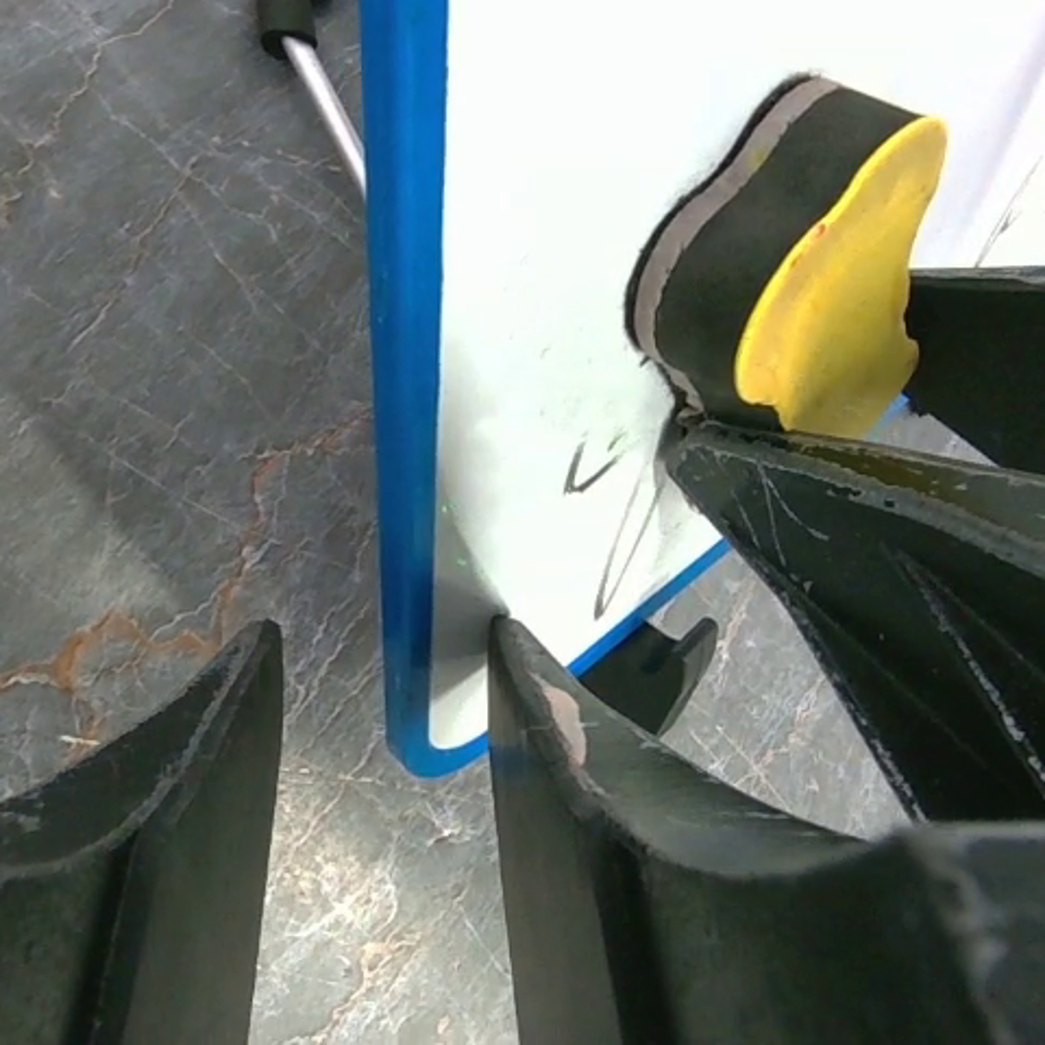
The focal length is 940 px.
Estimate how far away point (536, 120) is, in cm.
8.7
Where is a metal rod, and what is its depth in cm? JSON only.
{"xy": [316, 88], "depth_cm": 18.7}
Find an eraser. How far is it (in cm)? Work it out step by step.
Location: (828, 262)
Edge pixels: (757, 427), (805, 78)
Size in pixels = sqrt((805 - 757)^2 + (427 - 78)^2) = 352 px
Physical size: about 4.3 cm
Depth = focal length * physical size / size in pixels = 940 * 4.3 / 352 = 11.5 cm
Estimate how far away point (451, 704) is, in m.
0.15
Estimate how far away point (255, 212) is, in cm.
18.0
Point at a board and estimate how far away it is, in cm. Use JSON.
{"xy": [545, 262], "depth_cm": 10.0}
